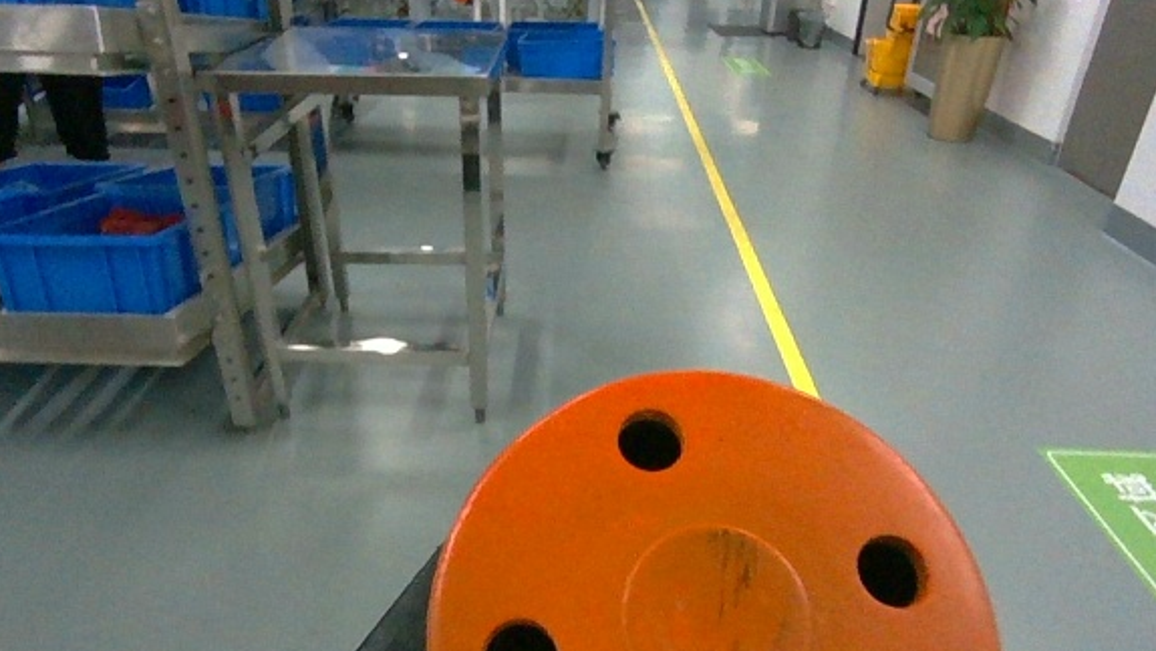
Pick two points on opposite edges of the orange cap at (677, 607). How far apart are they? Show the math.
Physical size ≈ 4.6 cm
Opposite edges: (431, 607), (989, 607)
Apparent size = 989 − 431 = 558 px
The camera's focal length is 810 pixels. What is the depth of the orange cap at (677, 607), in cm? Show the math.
Distance from the camera = focal length × physical size / apparent size = 810 × 4.6 / 558 = 6.7 cm
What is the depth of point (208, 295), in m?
1.66
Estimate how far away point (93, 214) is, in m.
1.86
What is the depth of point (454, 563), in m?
0.07
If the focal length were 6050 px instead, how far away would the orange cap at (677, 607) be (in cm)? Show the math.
Distance from the camera = focal length × physical size / apparent size = 6050 × 4.6 / 558 = 49.9 cm
